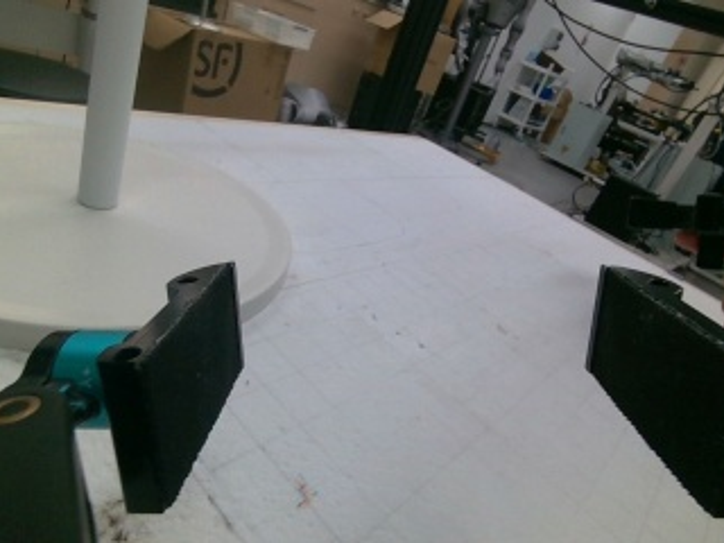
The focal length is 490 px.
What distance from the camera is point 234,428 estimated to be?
0.184 meters

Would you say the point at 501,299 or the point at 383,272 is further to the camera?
the point at 501,299

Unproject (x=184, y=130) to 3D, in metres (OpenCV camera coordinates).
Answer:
(-0.156, -0.124, 0.433)

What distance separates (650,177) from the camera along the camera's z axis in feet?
10.038

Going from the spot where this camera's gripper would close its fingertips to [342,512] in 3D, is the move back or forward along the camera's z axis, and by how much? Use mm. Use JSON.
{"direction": "forward", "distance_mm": 56}

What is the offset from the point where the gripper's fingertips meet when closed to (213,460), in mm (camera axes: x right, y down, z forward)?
(-62, 58, 56)

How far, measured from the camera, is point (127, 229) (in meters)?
0.251

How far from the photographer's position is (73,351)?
7.4 centimetres

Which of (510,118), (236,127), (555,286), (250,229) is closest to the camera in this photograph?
(250,229)

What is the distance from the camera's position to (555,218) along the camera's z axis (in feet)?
2.043

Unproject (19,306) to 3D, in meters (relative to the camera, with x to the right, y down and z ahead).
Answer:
(-0.128, 0.013, 0.184)

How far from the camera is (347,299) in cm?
28.7

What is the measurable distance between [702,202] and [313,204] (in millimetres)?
270

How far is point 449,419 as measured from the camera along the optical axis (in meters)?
0.228

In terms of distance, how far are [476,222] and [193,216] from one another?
0.984ft

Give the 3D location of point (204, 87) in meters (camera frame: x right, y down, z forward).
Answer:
(-0.550, -0.647, 1.725)

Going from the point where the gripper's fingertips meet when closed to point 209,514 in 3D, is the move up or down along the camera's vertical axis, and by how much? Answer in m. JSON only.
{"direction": "down", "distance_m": 0.068}

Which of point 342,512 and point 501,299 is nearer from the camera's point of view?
point 342,512

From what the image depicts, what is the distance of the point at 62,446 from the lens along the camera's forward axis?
0.172ft

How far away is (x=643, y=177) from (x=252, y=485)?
3509 millimetres

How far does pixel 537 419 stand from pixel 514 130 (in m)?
5.188

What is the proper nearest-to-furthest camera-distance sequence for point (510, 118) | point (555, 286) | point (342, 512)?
point (342, 512)
point (555, 286)
point (510, 118)

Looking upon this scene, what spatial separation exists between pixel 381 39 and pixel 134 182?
120.39 inches

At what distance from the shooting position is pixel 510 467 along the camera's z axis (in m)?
0.215

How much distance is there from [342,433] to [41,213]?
0.583 ft

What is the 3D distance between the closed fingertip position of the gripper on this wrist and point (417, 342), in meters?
0.165

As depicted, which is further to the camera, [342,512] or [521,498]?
[521,498]
